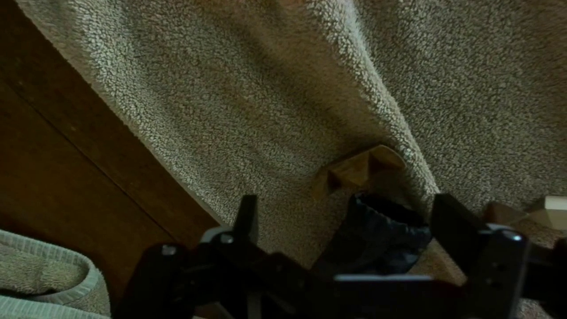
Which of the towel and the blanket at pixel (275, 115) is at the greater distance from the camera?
towel
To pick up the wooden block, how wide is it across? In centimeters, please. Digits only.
2.8
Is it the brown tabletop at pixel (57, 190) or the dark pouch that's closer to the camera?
dark pouch
